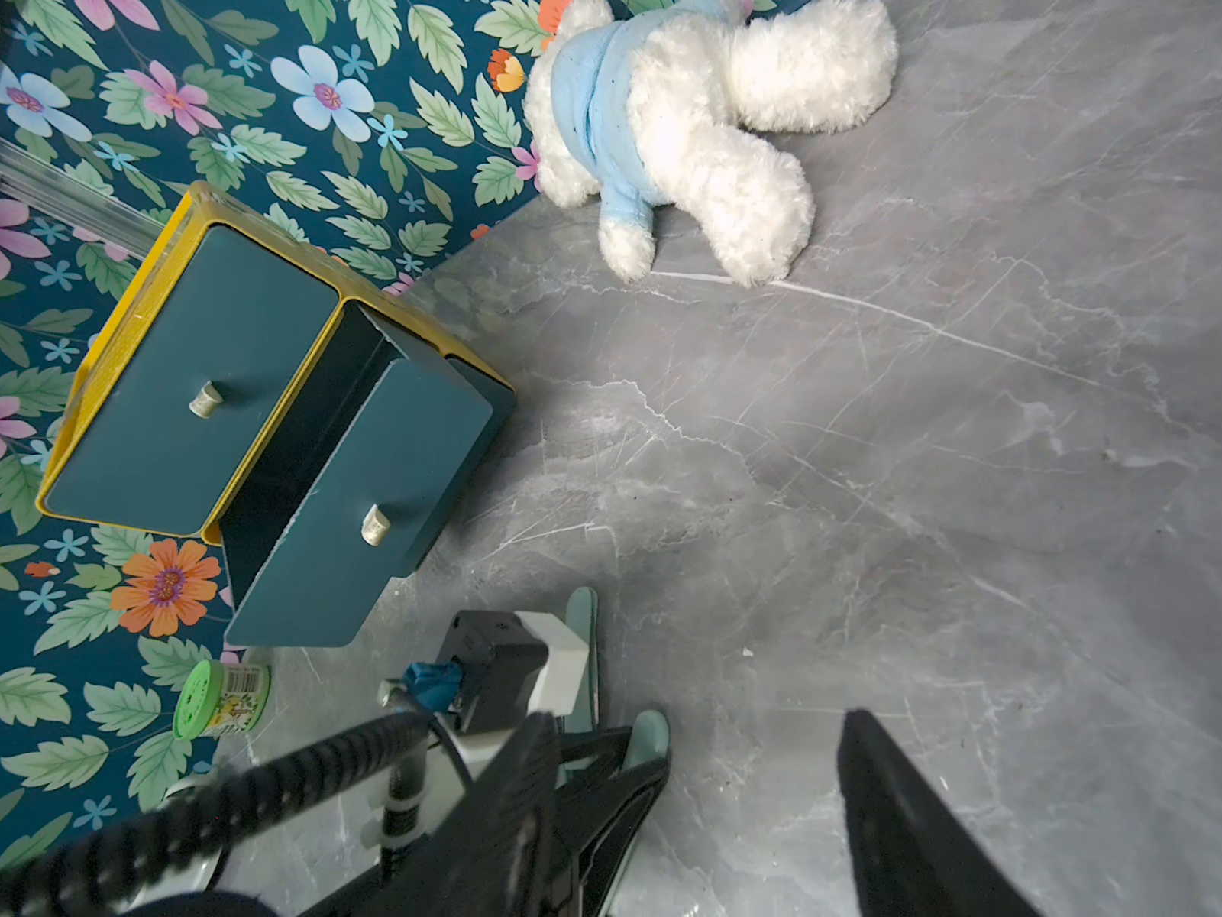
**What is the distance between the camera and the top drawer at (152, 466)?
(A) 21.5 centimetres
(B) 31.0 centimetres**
(B) 31.0 centimetres

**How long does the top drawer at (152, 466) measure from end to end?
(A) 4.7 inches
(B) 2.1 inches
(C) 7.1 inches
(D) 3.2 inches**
(C) 7.1 inches

